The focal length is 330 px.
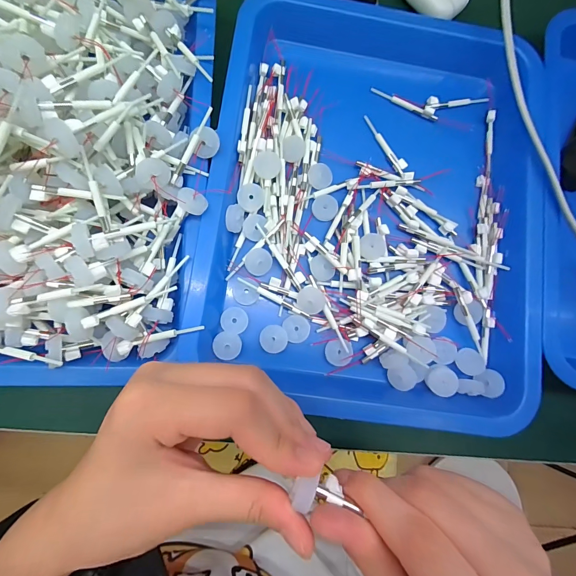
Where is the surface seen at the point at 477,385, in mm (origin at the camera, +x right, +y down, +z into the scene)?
(143, 73, 263)

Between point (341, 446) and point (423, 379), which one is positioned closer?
point (423, 379)

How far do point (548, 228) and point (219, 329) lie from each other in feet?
0.877

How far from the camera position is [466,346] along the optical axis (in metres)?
0.275

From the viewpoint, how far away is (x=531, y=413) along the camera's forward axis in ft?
0.820

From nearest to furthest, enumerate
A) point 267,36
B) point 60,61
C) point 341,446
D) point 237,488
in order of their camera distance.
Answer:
point 237,488
point 60,61
point 267,36
point 341,446

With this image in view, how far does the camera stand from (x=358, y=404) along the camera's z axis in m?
0.280

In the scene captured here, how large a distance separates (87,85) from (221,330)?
7.27 inches

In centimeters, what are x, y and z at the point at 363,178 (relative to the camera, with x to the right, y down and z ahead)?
(6.3, -9.3, 28.0)

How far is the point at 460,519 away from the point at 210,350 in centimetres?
17.1

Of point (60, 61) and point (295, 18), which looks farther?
point (295, 18)

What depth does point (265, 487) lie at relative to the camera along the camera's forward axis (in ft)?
0.471

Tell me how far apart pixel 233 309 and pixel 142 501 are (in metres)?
0.139

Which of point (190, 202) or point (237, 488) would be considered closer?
point (237, 488)

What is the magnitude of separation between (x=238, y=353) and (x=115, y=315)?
0.293 ft

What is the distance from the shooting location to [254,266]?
254mm

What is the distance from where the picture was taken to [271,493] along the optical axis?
142 mm

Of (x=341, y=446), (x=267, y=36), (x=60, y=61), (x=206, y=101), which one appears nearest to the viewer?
(x=60, y=61)

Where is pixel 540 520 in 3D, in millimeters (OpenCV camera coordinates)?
(693, 638, 978)

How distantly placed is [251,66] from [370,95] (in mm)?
107

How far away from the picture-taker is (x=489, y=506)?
154mm

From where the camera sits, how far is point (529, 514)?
101.4 cm

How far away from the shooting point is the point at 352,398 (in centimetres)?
28.0
